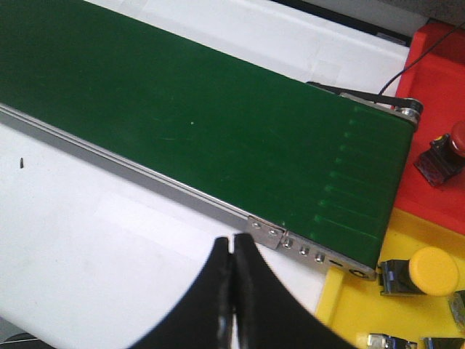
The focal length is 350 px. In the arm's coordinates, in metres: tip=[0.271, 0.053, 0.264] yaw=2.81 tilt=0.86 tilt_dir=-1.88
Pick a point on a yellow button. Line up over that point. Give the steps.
Yellow button: pixel (433, 270)
Where the gripper would land: (244, 328)
Offset right in the image ~ 0.147 m
Offset up in the image ~ 0.031 m
Image right, in the arm's axes = (cos(yaw), sin(yaw)) = (cos(2.81), sin(2.81)) = (-0.946, 0.326)
Image up, in the arm's axes = (-sin(yaw), cos(yaw)) = (-0.326, -0.946)
Move = offset right * image right + offset up * image up = 0.147 * (-0.946, 0.326) + 0.031 * (-0.326, -0.946) = (-0.149, 0.019) m
Target = tip + move = (0.271, 0.053) + (-0.149, 0.019) = (0.122, 0.072) m
Length of the move = sqrt((-0.149)**2 + 0.019**2) = 0.150 m
Lined up before the move (within 0.02 m)? 0.150 >= 0.02, so no
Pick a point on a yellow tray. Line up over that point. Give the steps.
Yellow tray: pixel (352, 307)
Where the gripper would land: (244, 328)
Offset right in the image ~ 0.103 m
Offset up in the image ~ 0.015 m
Image right, in the arm's axes = (cos(yaw), sin(yaw)) = (cos(2.81), sin(2.81)) = (-0.946, 0.326)
Image up, in the arm's axes = (-sin(yaw), cos(yaw)) = (-0.326, -0.946)
Move = offset right * image right + offset up * image up = 0.103 * (-0.946, 0.326) + 0.015 * (-0.326, -0.946) = (-0.102, 0.019) m
Target = tip + move = (0.271, 0.053) + (-0.102, 0.019) = (0.169, 0.072) m
Length of the move = sqrt((-0.102)**2 + 0.019**2) = 0.104 m
Lined up before the move (within 0.02 m)? 0.104 >= 0.02, so no
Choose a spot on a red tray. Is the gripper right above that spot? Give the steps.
Red tray: pixel (434, 81)
Where the gripper would land: (244, 328)
Offset right in the image ~ 0.247 m
Offset up in the image ~ 0.270 m
Image right, in the arm's axes = (cos(yaw), sin(yaw)) = (cos(2.81), sin(2.81)) = (-0.946, 0.326)
Image up, in the arm's axes = (-sin(yaw), cos(yaw)) = (-0.326, -0.946)
Move = offset right * image right + offset up * image up = 0.247 * (-0.946, 0.326) + 0.270 * (-0.326, -0.946) = (-0.322, -0.175) m
Target = tip + move = (0.271, 0.053) + (-0.322, -0.175) = (-0.051, -0.122) m
Length of the move = sqrt((-0.322)**2 + (-0.175)**2) = 0.366 m
Lined up (within 0.02 m)? 0.366 >= 0.02, so no
